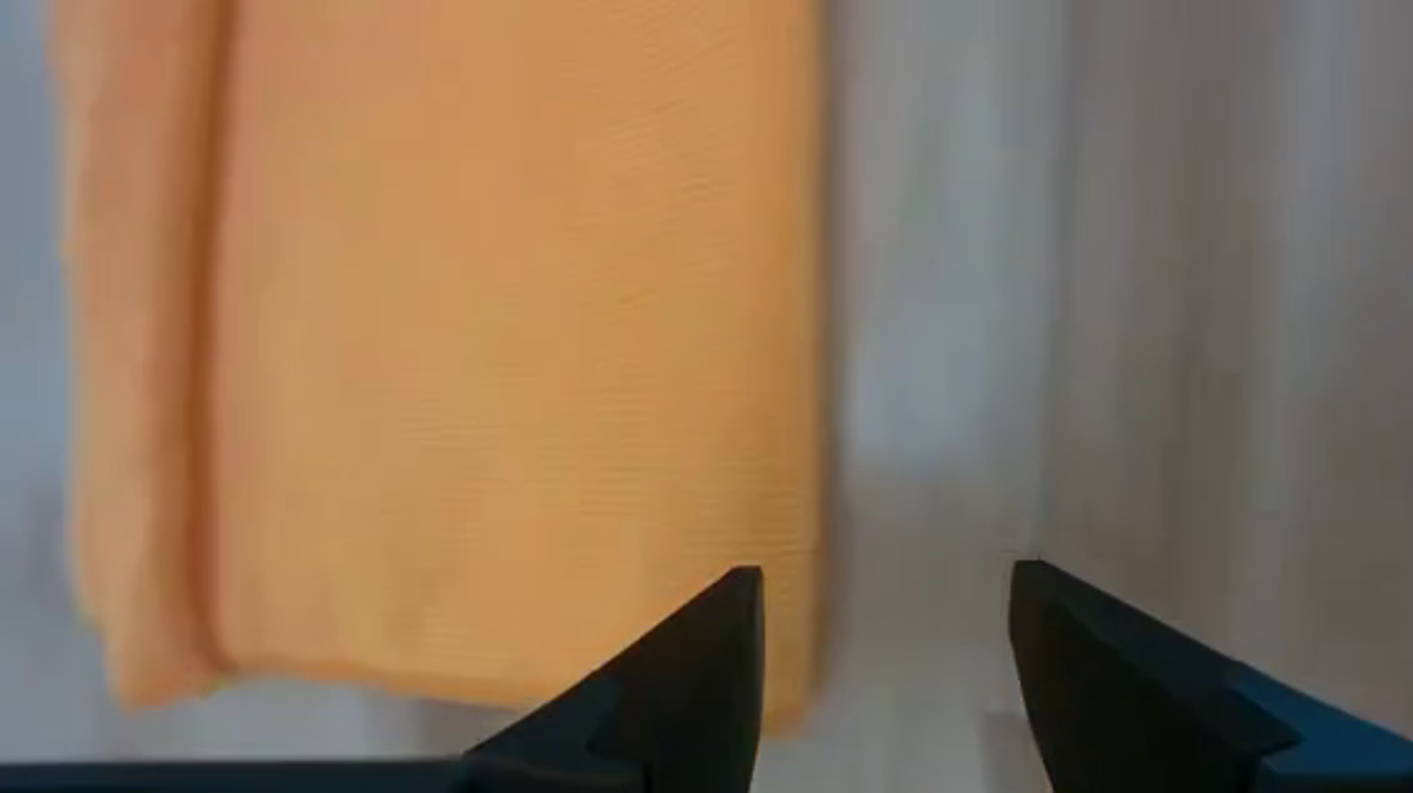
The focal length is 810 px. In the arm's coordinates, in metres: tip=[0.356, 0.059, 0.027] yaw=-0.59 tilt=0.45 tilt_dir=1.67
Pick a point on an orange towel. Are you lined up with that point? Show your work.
Orange towel: at (441, 213)
Where the gripper would land: (923, 566)
Error right in the image ≈ -0.096 m
Error up in the image ≈ 0.068 m
Image right, in the arm's axes = (cos(yaw), sin(yaw)) = (cos(-0.59), sin(-0.59)) = (0.831, -0.556)
Image up, in the arm's axes = (-sin(yaw), cos(yaw)) = (0.556, 0.831)
Move = error right * image right + error up * image up = -0.096 * (0.831, -0.556) + 0.068 * (0.556, 0.831) = (-0.042, 0.110) m
Goal = tip + move = (0.356, 0.059) + (-0.042, 0.110) = (0.314, 0.169) m
Distance to move = sqrt((-0.042)^2 + 0.110^2) = 0.118 m
Lined up (within 0.02 m)? 0.118 >= 0.02, so no
